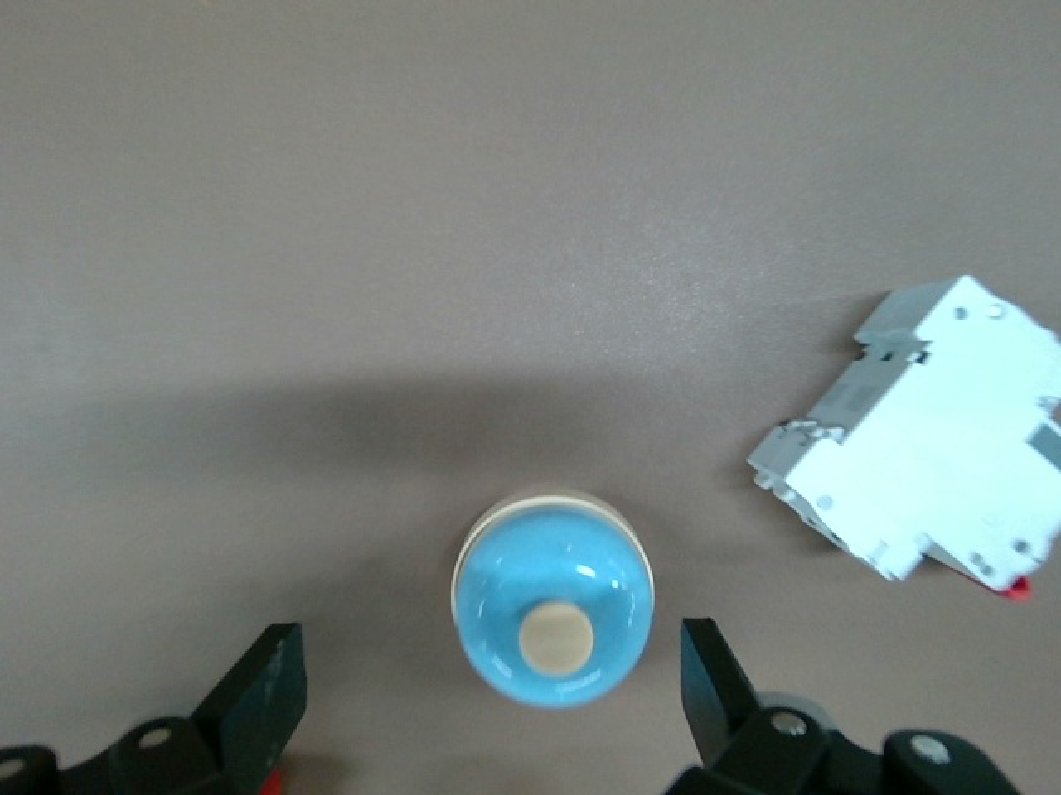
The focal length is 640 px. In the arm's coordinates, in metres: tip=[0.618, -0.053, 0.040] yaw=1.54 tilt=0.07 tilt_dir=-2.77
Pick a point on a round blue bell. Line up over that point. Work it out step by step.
Round blue bell: at (551, 621)
Where the gripper would land: (495, 617)
Gap right in the image ≈ 0.015 m
Gap up in the image ≈ -0.001 m
Image right, in the arm's axes = (cos(yaw), sin(yaw)) = (cos(1.54), sin(1.54)) = (0.031, 1.000)
Image up, in the arm's axes = (-sin(yaw), cos(yaw)) = (-1.000, 0.031)
Move = gap right * image right + gap up * image up = 0.015 * (0.031, 1.000) + (-0.001) * (-1.000, 0.031) = (0.001, 0.015) m
Target = tip + move = (0.618, -0.053) + (0.001, 0.015) = (0.619, -0.038) m
Length of the move = sqrt(0.001^2 + 0.015^2) = 0.015 m
Already lined up (within 0.02 m)? 0.015 < 0.02, so yes
